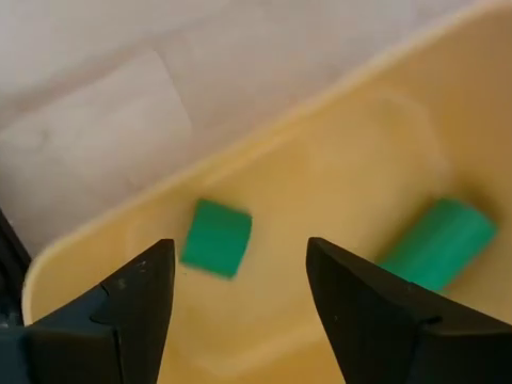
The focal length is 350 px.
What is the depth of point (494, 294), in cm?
17.1
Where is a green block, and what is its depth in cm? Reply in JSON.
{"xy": [219, 234], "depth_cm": 17.7}
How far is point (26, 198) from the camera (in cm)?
18.8
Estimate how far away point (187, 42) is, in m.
0.170
